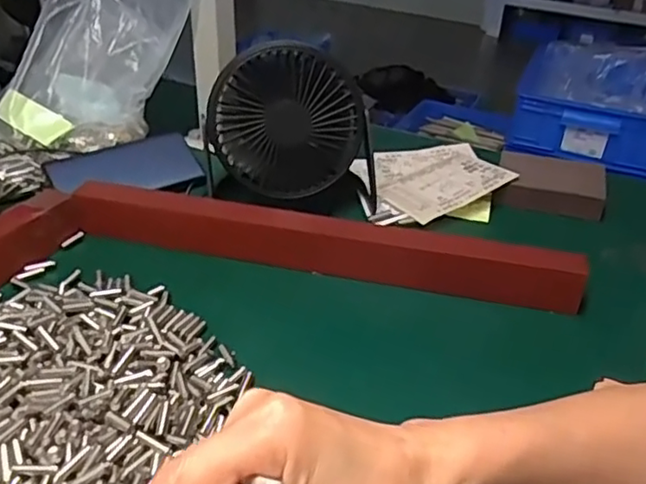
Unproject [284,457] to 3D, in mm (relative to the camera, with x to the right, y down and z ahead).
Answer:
(-13, 71, 210)

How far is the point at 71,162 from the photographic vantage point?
1.957ft

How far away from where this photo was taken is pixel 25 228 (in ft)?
1.626

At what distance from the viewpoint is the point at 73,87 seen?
0.643 m

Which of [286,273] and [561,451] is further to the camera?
[286,273]

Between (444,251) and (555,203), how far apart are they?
6.40 inches

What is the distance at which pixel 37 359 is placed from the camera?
1.306ft

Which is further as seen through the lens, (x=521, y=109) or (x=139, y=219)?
(x=521, y=109)

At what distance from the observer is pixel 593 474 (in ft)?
0.899

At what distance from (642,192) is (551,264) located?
0.187m

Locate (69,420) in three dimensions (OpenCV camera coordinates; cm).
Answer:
(-13.7, 9.7, 35.7)

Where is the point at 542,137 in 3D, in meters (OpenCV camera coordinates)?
(0.431, -0.205, 1.225)

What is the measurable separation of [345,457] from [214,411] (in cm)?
16.4

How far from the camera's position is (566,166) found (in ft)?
1.896

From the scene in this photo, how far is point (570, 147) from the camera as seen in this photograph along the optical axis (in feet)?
3.972

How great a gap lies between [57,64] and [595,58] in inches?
44.71

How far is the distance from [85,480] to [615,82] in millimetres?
1359

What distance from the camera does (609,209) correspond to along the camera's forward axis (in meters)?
0.541

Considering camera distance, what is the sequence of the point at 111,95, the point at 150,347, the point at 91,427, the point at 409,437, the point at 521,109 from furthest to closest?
1. the point at 521,109
2. the point at 111,95
3. the point at 150,347
4. the point at 91,427
5. the point at 409,437

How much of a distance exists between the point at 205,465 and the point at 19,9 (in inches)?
26.04

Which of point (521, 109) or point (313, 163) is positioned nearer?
point (313, 163)

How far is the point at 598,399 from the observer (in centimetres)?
30.2

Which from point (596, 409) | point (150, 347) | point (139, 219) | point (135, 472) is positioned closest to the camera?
point (596, 409)
